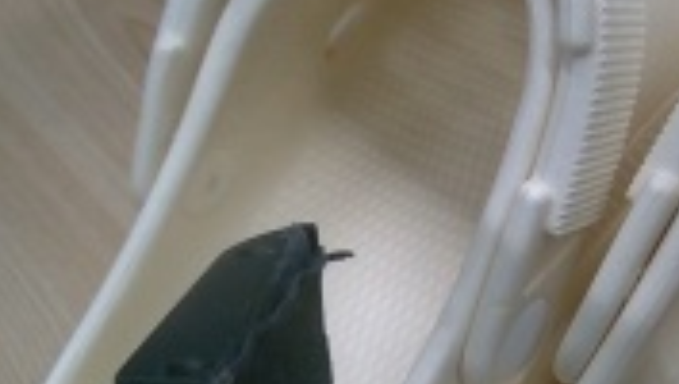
i need the depth for the spot at (59, 155)
(Unit: centimetres)
approximately 28.0cm
How far off is the spot at (9, 94) from the spot at (86, 159) (centimetres)?
approximately 4.8cm
Distance, the spot at (28, 255) to the spot at (59, 155) (centimetres)?
approximately 3.4cm
